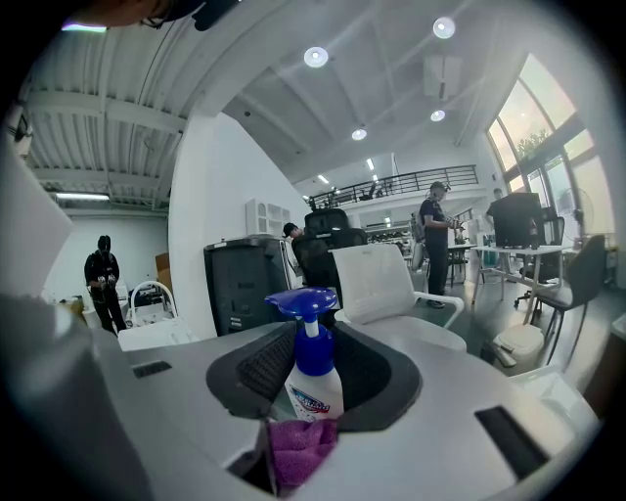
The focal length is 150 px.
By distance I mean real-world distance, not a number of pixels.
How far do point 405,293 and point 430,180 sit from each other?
5.756 meters

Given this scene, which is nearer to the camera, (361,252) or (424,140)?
(361,252)

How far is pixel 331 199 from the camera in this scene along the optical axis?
604.9cm

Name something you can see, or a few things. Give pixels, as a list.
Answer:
- bottle (314, 381)
- cloth (299, 445)

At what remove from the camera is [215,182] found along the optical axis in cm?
189.3

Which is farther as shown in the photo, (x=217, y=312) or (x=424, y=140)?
(x=424, y=140)

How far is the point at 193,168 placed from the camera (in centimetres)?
91.7

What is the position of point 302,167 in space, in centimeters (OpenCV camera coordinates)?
(-47.5, -357.0, 585.9)

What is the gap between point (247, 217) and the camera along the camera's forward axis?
94.64 inches

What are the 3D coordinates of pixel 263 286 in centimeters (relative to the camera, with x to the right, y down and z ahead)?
(-34.9, 24.6, 98.5)

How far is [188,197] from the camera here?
90.7 cm

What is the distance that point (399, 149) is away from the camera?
4.508 meters

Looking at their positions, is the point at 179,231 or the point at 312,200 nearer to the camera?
the point at 179,231

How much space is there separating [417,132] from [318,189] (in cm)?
472.5

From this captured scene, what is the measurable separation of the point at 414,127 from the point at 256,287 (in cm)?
695.1

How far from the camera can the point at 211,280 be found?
41.31 inches

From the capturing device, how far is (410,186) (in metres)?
4.607

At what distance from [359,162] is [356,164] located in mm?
143
